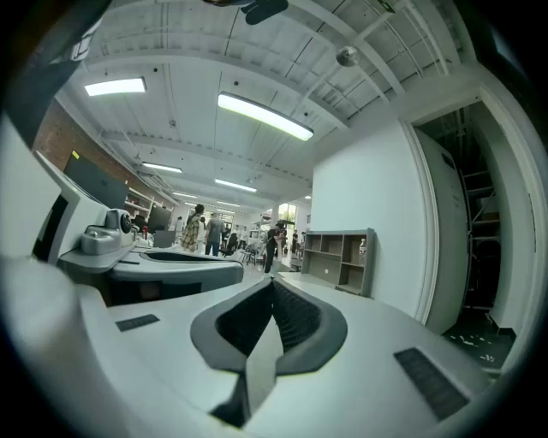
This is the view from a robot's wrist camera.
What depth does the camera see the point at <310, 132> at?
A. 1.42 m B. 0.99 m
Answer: A
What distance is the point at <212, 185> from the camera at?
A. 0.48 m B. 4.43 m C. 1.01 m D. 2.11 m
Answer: B
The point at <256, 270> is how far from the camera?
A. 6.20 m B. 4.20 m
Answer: B
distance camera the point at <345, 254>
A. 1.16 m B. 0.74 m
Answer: A
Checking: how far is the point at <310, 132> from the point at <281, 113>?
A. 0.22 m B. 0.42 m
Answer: B
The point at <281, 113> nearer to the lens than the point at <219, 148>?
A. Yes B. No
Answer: A
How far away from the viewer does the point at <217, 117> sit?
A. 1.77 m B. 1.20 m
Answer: A
